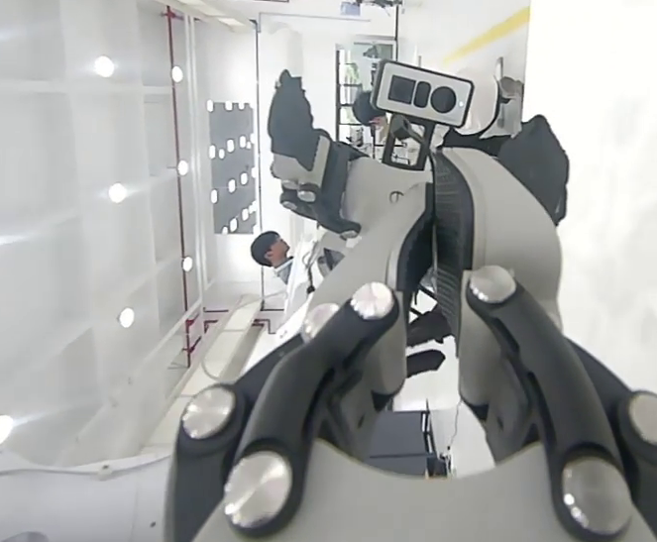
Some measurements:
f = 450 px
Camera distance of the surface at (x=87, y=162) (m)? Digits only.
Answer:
5.4
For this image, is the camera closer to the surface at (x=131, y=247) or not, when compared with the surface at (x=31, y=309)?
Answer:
Nope.
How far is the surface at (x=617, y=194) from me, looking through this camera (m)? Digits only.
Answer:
0.3
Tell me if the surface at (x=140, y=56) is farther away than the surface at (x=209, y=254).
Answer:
Nope.
